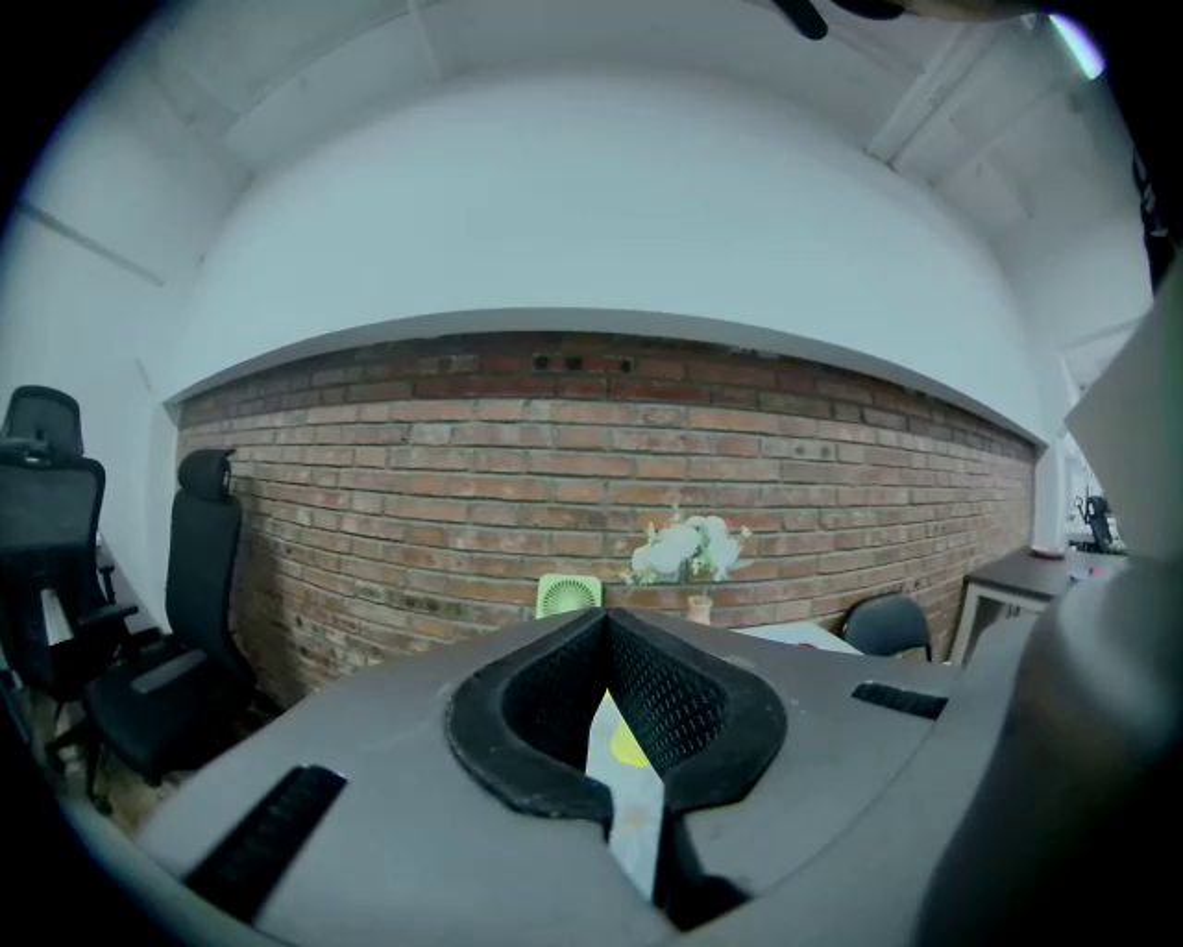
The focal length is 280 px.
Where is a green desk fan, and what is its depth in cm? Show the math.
Location: (561, 592)
Opposite edges: (536, 596), (601, 596)
Apparent size = 601 - 536 = 65 px
Physical size ~ 13.5 cm
Depth = focal length * physical size / apparent size = 280 * 13.5 / 65 = 58.2 cm
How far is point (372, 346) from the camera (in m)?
0.61
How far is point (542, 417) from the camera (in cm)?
61.0
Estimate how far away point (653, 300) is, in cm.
47.6
